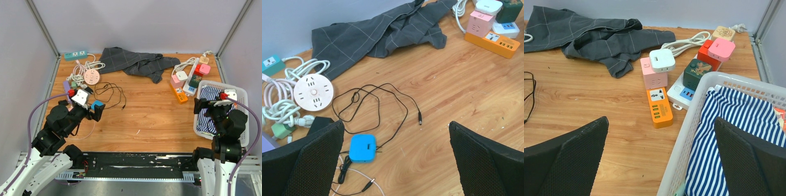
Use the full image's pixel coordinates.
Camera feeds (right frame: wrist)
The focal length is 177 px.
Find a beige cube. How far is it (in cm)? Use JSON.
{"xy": [723, 32], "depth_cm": 50.8}
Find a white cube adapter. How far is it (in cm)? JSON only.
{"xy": [662, 60], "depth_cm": 41.9}
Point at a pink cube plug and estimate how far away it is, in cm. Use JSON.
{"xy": [654, 75], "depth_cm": 42.5}
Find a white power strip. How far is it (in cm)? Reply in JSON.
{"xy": [678, 92], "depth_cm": 46.1}
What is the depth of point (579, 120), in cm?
44.9
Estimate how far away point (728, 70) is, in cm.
54.6
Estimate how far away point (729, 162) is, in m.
0.11
